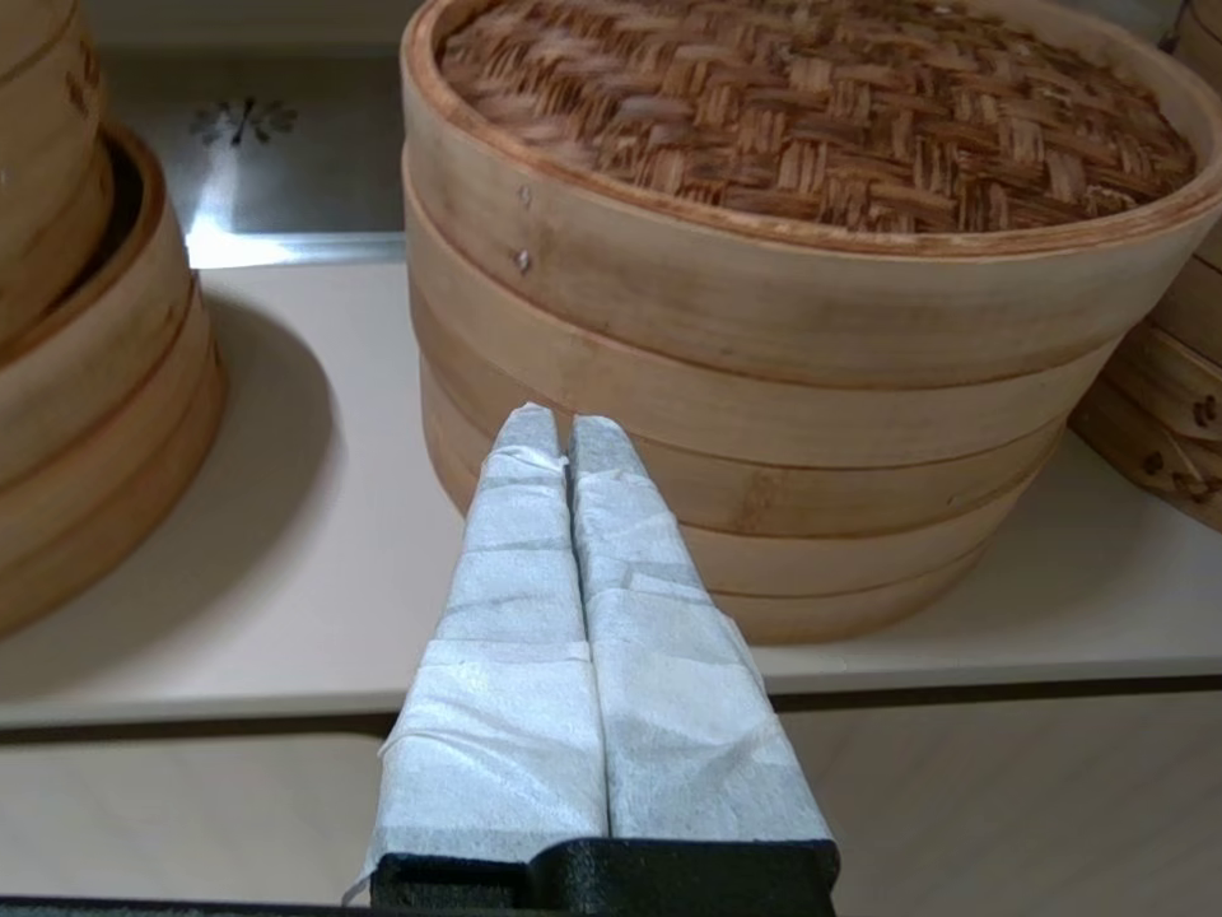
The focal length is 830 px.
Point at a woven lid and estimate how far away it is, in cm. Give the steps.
Location: (806, 115)
Opposite edges: (489, 127), (1174, 127)
Size in pixels = 1174 − 489 = 685 px
True size ≈ 22.4 cm
Distance = focal length × true size / size in pixels = 830 × 22.4 / 685 = 27.1 cm
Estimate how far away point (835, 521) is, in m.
0.273
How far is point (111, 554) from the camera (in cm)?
33.0
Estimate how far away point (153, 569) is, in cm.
33.5
